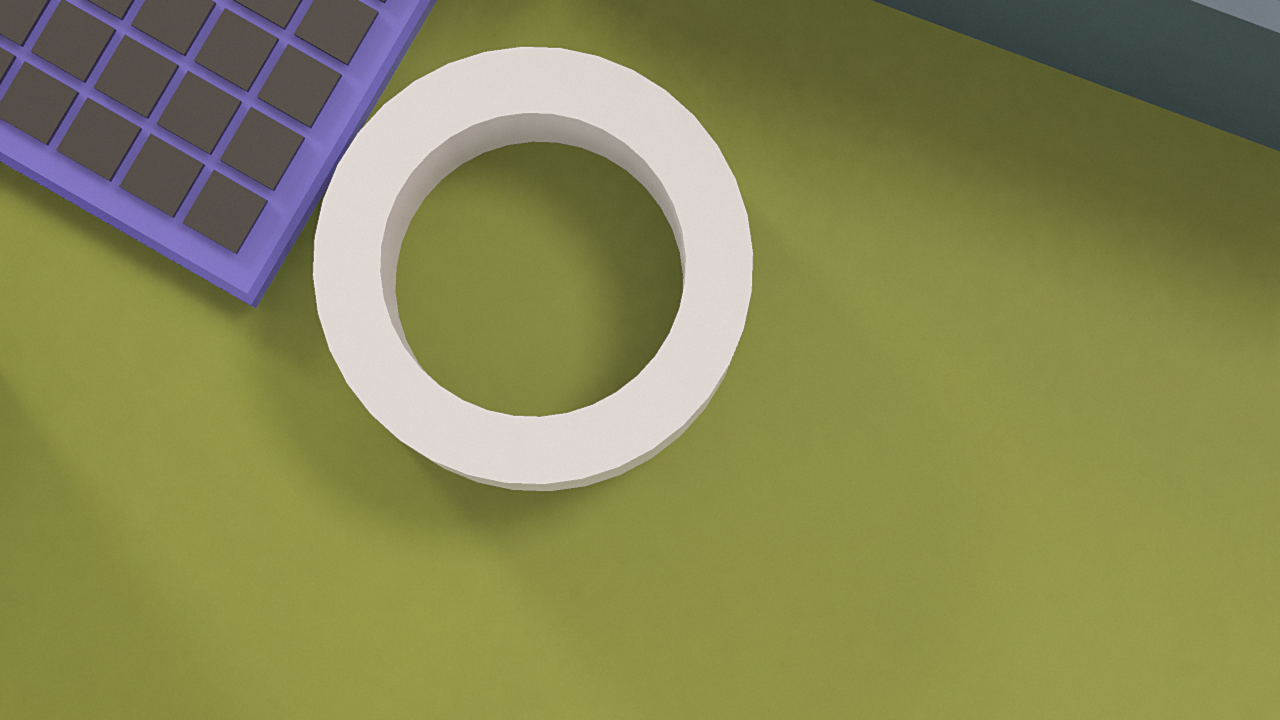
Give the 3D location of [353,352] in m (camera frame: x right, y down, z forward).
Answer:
(-0.071, -0.002, 0.763)

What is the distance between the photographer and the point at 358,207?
766mm

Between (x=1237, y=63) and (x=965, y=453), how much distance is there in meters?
0.132

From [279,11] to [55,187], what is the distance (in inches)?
2.92

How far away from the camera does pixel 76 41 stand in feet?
2.628

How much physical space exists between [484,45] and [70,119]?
0.110 meters

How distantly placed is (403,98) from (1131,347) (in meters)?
0.203

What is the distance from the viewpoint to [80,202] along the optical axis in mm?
802

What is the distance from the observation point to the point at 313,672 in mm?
805

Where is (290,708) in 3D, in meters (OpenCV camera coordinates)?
(-0.091, 0.091, 0.804)

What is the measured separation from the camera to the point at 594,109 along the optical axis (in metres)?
0.768

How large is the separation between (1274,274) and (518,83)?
20.8cm

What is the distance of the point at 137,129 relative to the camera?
799mm

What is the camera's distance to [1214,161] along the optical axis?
816 millimetres

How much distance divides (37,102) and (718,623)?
0.223 meters

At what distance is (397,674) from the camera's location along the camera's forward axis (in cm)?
80.5

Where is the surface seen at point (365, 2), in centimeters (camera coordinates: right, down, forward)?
(-7.2, -9.3, 80.5)

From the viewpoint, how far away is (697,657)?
0.805 m
